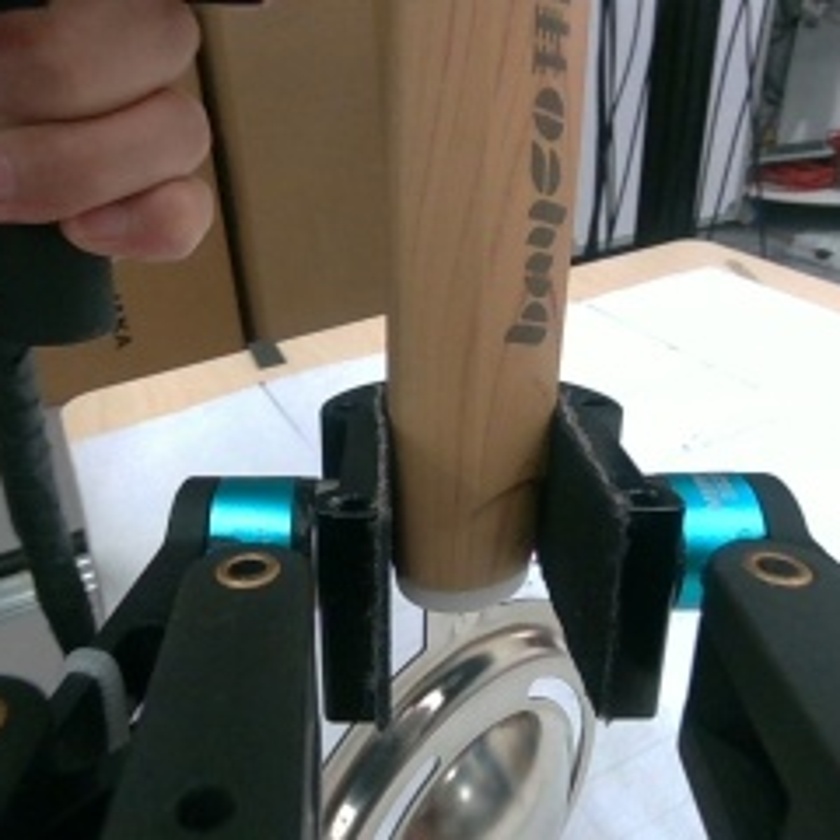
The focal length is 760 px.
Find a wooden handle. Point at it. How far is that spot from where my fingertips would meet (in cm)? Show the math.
Where the fingertips would meet: pixel (444, 463), depth ≈ 11.2 cm
Wooden handle: pixel (484, 57), depth ≈ 7.7 cm
Forward = object depth - fingertip depth = 7.7 - 11.2 = -3.5 cm
Right of the fingertips ≈ 0.1 cm
Down from the fingertips ≈ -4.3 cm
Total distance = sqrt(forward^2 + right^2 + down^2) = sqrt((-3.5)^2 + 0.1^2 + (-4.3)^2) = 5.5 cm
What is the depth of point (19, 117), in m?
0.14
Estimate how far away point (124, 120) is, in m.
0.15
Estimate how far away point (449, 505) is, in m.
0.09
